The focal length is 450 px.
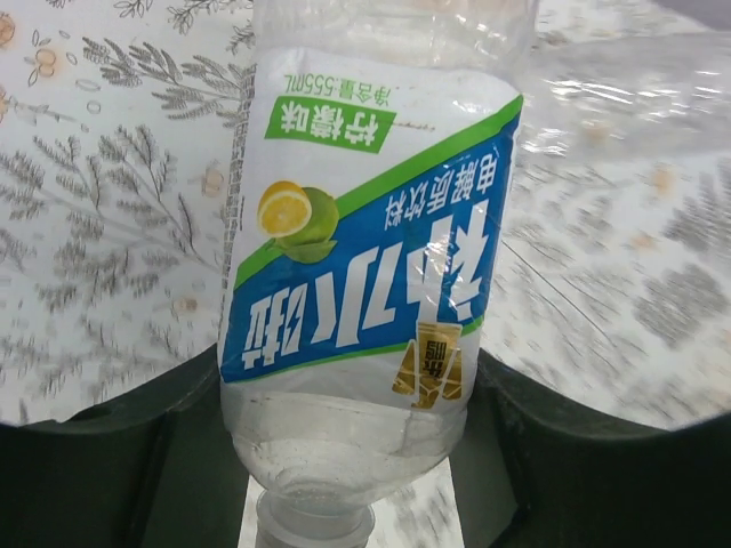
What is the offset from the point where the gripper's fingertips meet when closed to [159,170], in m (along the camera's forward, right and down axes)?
(0.087, -0.103, -0.075)

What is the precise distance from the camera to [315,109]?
0.286 ft

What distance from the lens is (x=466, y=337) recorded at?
0.093 m

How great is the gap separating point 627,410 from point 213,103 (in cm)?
31.8

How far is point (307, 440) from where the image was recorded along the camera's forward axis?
3.68 inches

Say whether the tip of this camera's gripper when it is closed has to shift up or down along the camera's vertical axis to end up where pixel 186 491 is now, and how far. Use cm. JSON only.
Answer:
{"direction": "down", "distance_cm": 1.8}

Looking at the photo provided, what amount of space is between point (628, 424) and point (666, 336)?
27.5cm

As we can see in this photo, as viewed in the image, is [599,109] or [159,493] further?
[599,109]

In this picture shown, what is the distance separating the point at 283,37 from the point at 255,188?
3.2 cm

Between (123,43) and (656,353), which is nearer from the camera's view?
(123,43)

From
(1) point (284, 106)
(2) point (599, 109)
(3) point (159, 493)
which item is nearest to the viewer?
(3) point (159, 493)

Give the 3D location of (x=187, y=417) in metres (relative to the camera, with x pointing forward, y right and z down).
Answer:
(0.076, -0.029, 0.024)

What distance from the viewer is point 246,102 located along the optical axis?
93mm

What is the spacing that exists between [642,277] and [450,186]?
10.40 inches

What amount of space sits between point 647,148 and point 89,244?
1.115 ft

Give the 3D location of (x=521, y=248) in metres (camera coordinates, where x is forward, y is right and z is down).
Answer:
(0.275, 0.101, -0.018)

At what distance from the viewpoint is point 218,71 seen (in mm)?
240

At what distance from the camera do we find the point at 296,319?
0.090 metres

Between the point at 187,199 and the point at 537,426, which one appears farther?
the point at 187,199

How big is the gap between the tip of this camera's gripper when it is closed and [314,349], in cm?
5.9

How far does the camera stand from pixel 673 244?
0.967 ft

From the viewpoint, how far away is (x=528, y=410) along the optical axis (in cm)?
7.8

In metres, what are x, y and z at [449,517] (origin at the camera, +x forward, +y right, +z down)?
(0.272, 0.057, 0.147)

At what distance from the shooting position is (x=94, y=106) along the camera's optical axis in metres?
0.229

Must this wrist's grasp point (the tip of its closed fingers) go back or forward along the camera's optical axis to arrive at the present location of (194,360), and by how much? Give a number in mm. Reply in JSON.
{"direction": "back", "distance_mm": 41}

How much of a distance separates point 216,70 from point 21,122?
101 mm

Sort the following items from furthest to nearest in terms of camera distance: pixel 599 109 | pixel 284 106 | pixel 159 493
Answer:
pixel 599 109
pixel 284 106
pixel 159 493
